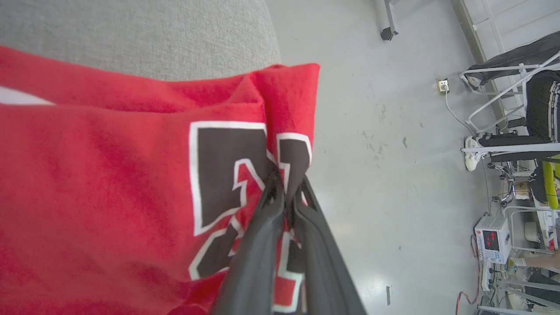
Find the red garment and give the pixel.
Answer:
[109,174]

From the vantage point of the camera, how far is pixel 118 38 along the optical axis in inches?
5.46

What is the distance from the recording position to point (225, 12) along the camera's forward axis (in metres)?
0.205

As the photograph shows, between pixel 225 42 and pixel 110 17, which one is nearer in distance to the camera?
pixel 110 17

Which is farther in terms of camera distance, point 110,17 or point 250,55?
point 250,55

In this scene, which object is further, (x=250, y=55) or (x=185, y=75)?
(x=250, y=55)

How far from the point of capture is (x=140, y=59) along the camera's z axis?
14.5 cm

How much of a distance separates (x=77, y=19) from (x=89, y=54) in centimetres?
2.3

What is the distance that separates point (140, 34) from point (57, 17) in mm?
44

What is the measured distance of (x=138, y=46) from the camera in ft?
0.479

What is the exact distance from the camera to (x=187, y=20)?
0.176m

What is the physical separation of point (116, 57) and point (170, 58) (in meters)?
0.035

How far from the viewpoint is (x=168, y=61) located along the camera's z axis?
15.8 cm

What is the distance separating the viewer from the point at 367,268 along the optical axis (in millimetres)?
774

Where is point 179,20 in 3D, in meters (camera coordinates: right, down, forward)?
(-0.082, -0.110, 0.170)

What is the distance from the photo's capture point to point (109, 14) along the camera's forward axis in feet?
0.452

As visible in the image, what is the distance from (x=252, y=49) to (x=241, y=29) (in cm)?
2.1

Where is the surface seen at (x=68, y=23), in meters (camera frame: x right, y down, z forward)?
(-0.128, -0.080, 0.122)
